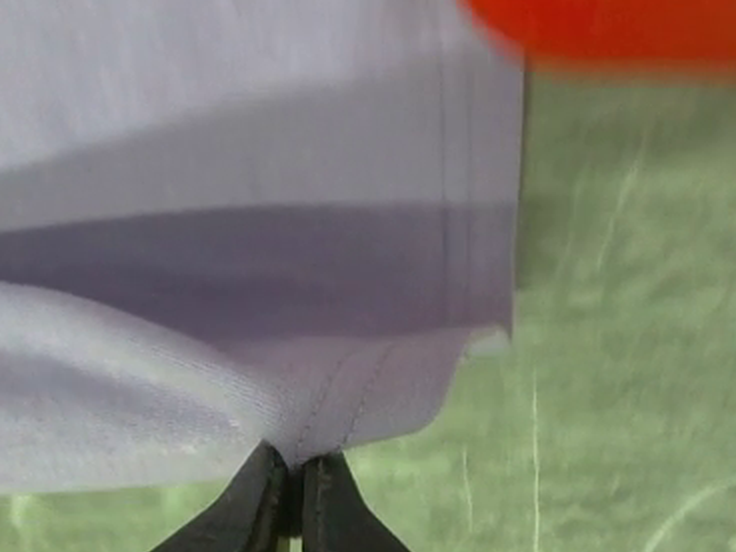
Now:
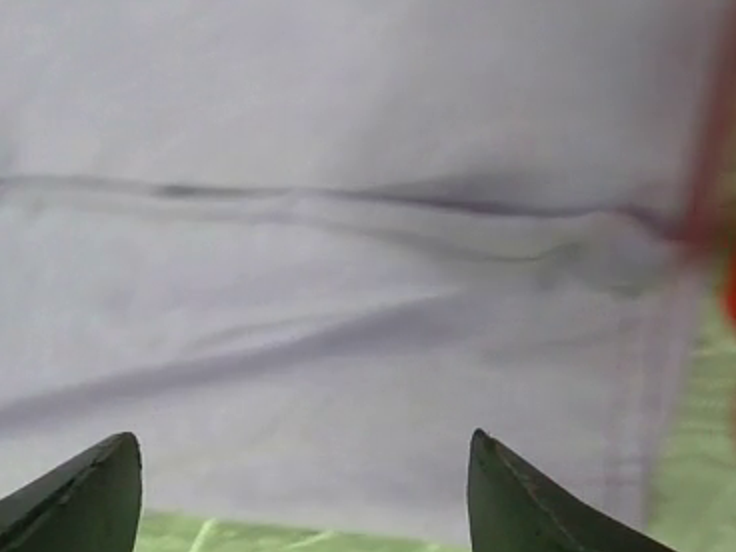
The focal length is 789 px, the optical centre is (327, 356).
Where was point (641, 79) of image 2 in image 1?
out of view
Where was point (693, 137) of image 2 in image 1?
out of view
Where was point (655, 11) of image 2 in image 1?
out of view
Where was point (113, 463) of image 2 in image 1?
on the gripper
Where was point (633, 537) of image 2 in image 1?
on the gripper
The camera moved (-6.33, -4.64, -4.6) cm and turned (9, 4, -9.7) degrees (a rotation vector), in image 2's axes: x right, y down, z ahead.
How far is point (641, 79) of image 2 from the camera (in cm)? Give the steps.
Match in image 1: out of view, so can't triangulate
Depth: about 20.3 cm
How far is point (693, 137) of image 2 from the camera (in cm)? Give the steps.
Match in image 1: out of view, so can't triangulate
Depth: about 20.8 cm
